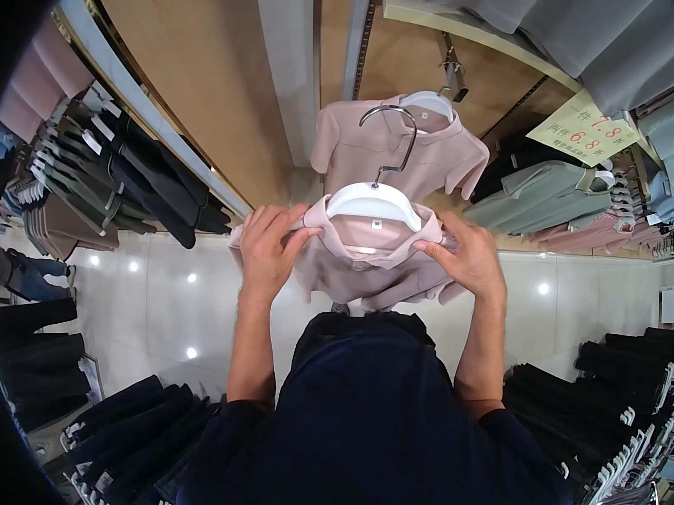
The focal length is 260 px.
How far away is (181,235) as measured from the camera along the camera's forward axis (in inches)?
25.34

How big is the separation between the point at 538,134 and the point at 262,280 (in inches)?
24.28

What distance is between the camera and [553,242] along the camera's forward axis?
1.341 metres

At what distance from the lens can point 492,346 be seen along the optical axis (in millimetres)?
320

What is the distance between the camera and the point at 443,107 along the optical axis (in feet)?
1.421

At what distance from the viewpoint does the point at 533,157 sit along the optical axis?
2.661ft

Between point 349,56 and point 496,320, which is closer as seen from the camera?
point 496,320

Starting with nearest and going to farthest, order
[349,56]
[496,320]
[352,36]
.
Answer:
[496,320]
[352,36]
[349,56]

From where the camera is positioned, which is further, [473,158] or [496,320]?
[473,158]

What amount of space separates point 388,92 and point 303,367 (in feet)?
2.754

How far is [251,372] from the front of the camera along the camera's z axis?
1.192ft

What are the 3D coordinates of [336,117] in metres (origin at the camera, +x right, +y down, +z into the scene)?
(-0.009, -0.320, 0.553)

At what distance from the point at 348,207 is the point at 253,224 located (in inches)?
5.29

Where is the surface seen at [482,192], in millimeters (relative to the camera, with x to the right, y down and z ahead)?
(736, -310, 1141)

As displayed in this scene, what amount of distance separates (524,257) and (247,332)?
202.8 cm

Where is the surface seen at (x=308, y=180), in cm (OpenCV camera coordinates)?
(-19.1, -46.8, 164.8)

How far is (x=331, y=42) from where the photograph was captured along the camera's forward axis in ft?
1.821

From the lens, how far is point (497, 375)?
327 millimetres

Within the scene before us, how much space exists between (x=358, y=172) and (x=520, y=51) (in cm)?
61.6

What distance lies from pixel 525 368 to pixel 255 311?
199.0 cm

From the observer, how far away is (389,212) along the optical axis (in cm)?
28.6

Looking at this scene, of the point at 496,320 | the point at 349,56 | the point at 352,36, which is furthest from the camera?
the point at 349,56
